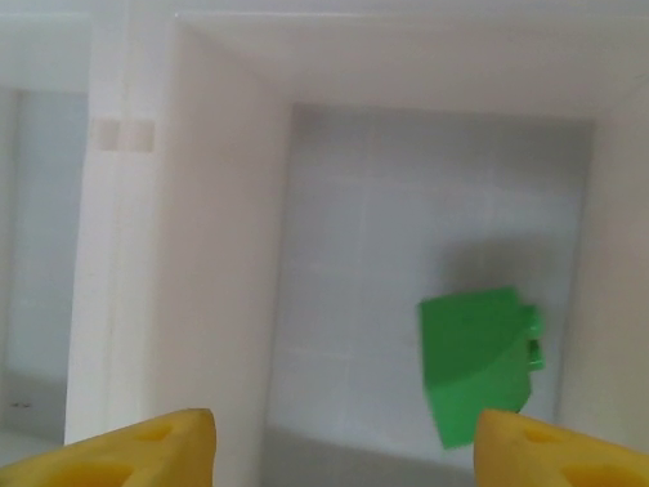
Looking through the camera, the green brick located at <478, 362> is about 13.6 centimeters away.
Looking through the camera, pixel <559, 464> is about 6.9 centimeters away.
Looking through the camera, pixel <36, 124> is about 20.8 centimeters away.
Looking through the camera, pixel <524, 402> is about 14.0 centimeters away.
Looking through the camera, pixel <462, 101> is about 14.9 centimeters away.
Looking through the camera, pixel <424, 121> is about 16.6 centimeters away.
